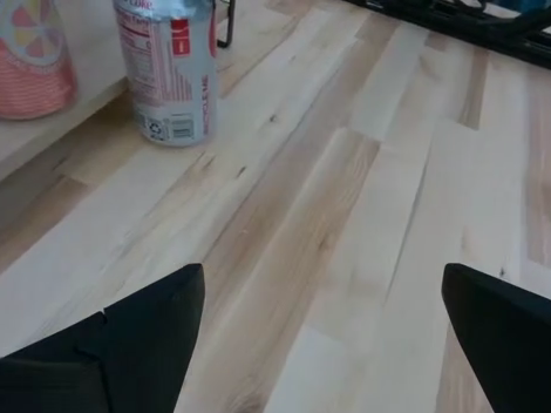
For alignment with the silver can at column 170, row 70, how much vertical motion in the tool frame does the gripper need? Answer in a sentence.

Viewed through the wrist-mounted camera, the silver can at column 170, row 70 is displaced vertically from the gripper's boresight by 5.9 centimetres up.

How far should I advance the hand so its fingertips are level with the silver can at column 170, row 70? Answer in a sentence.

The approach-axis offset between the TCP and the silver can at column 170, row 70 is 18.2 centimetres.

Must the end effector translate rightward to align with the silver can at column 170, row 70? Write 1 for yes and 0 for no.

0

